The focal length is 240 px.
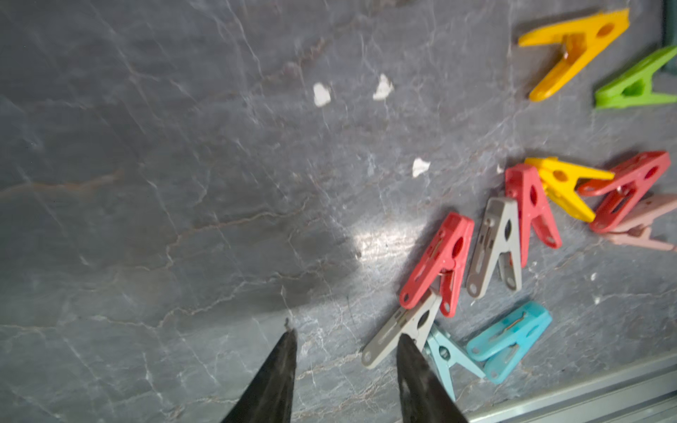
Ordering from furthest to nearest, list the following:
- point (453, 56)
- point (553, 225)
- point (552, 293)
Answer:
point (552, 293), point (553, 225), point (453, 56)

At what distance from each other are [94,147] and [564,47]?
0.221m

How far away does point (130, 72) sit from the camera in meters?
0.092

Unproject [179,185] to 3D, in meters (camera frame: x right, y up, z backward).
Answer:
(-0.072, 0.010, -0.103)

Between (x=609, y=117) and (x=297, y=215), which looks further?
(x=609, y=117)

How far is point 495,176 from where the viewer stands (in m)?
0.134

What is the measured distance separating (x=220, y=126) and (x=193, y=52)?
0.027 metres

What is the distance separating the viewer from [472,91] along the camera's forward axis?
0.121 m

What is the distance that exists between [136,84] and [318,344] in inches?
5.60

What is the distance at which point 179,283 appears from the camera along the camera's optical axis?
0.368 ft

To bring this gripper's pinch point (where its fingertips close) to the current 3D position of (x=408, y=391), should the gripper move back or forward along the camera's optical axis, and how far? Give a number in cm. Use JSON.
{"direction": "back", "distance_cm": 3.1}

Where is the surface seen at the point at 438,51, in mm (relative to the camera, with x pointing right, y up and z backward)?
(45, 71, -113)

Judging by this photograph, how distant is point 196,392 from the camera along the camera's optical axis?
4.94 inches

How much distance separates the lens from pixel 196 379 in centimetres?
12.4

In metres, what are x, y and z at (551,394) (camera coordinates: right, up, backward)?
(0.161, -0.136, -0.184)

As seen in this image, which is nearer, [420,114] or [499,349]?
[420,114]

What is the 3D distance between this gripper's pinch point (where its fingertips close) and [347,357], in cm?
5.5

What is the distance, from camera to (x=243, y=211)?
11.1 centimetres

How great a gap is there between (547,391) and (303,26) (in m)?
0.283

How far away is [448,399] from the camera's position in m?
0.061

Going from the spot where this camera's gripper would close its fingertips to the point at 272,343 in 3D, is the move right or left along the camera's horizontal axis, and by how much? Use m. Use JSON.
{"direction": "left", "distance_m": 0.039}

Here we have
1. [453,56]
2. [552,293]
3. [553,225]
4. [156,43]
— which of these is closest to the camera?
[156,43]

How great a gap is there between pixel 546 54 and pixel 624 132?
7.7cm

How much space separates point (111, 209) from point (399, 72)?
5.47 inches

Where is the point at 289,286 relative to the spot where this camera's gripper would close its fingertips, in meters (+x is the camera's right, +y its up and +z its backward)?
(-0.028, 0.013, -0.028)

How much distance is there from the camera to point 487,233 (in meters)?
0.134

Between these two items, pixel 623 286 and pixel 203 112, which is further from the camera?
pixel 623 286
